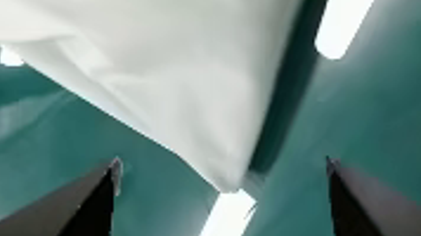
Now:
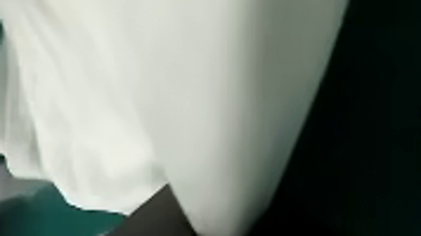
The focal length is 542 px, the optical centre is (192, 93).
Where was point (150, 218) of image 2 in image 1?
on the gripper
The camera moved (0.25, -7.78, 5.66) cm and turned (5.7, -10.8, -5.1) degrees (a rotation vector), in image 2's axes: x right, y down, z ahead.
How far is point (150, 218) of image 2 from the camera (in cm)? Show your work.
In image 1: it moves with the camera, so can't triangulate
Estimated depth ~ 12.2 cm
